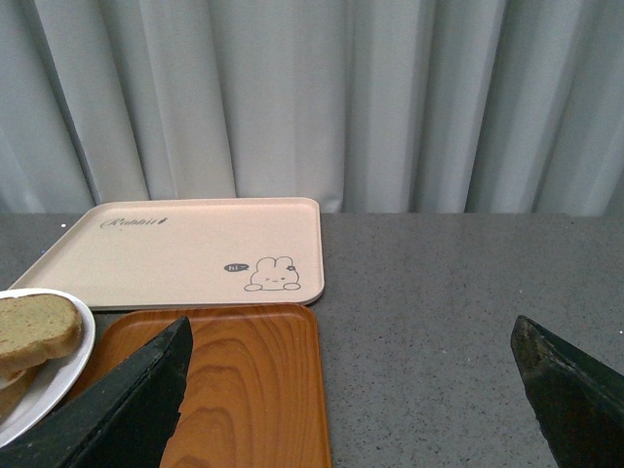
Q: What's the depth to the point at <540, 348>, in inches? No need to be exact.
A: 3 inches.
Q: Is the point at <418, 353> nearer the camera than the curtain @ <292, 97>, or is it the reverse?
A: The point at <418, 353>.
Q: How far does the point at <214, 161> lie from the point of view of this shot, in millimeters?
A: 613 millimeters.
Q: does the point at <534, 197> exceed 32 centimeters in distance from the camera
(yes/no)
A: Yes.
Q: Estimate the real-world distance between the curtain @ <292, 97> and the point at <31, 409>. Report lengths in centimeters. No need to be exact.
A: 47 centimeters.
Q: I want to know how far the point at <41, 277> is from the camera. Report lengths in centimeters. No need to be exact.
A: 50 centimeters.
